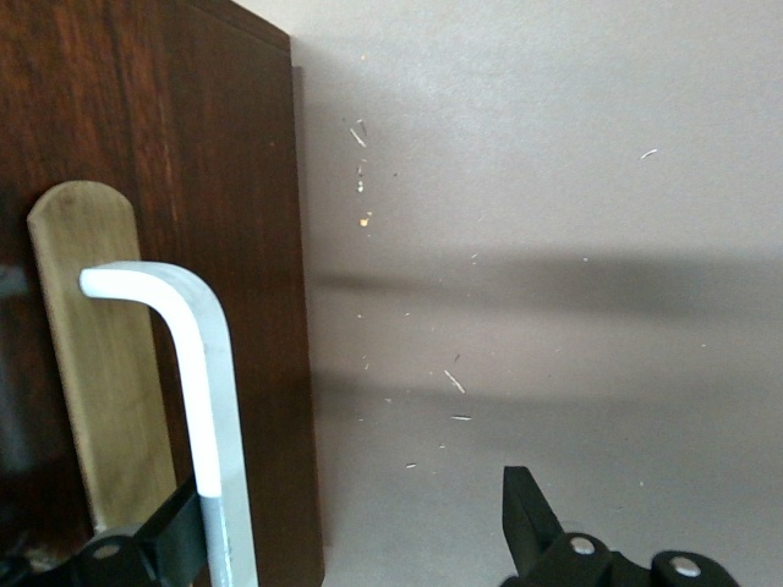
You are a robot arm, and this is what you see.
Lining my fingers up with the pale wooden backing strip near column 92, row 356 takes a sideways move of 7.0cm left.
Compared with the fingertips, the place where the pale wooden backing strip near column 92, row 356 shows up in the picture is higher.
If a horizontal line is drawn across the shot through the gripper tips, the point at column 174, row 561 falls below it.
